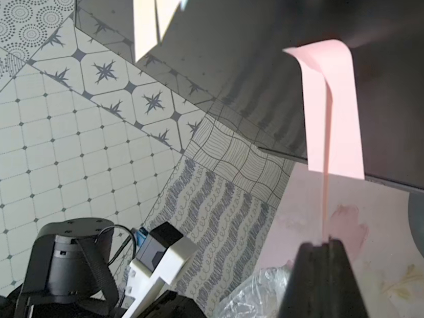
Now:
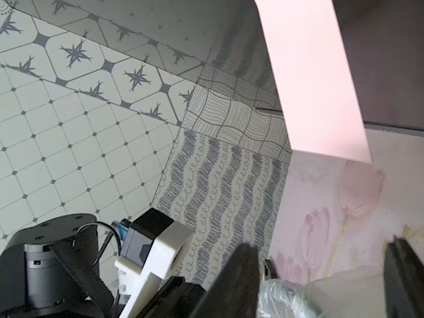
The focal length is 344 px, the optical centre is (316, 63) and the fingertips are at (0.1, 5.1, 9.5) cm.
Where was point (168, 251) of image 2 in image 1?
[177, 260]
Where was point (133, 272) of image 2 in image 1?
[144, 275]
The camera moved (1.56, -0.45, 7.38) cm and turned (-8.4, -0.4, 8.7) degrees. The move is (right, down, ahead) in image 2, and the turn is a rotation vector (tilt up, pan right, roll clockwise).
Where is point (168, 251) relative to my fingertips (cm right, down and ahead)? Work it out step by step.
Match in image 1: (177, 260)
Lens distortion: small
Without the rotation = (177, 260) rotated by (8.4, 0.4, -8.7) degrees = (215, 214)
Parallax in x = 215 - 168 = 47 px
Pixels from centre = 215 - 316 = -101 px
Depth = (focal length * move right - pixels from centre * move ahead) / parallax = (344 * 1.56 - (-101) * 7.38) / 47 = (536.64 - (-745.38)) / 47 = 1282.02 / 47 = 27.3 cm
Right of the camera: about -11.8 cm
Down from the camera: about 14.0 cm
From the fingertips = (right, down, depth) - fingertips = (-11.8, 14.0, 27.3) - (0.1, 5.1, 9.5) = (-11.9, 8.9, 17.8) cm
Between the fingers? no
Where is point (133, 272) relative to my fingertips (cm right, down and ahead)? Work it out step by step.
Match in image 1: (144, 275)
Lens distortion: small
Without the rotation = (144, 275) rotated by (8.4, 0.4, -8.7) degrees = (188, 231)
Parallax in x = 188 - 133 = 55 px
Pixels from centre = 188 - 316 = -128 px
Depth = (focal length * move right - pixels from centre * move ahead) / parallax = (344 * 1.56 - (-128) * 7.38) / 55 = (536.64 - (-944.64)) / 55 = 1481.28 / 55 = 26.9 cm
Right of the camera: about -14.3 cm
Down from the camera: about 15.3 cm
From the fingertips = (right, down, depth) - fingertips = (-14.3, 15.3, 26.9) - (0.1, 5.1, 9.5) = (-14.4, 10.2, 17.4) cm
Between the fingers? no
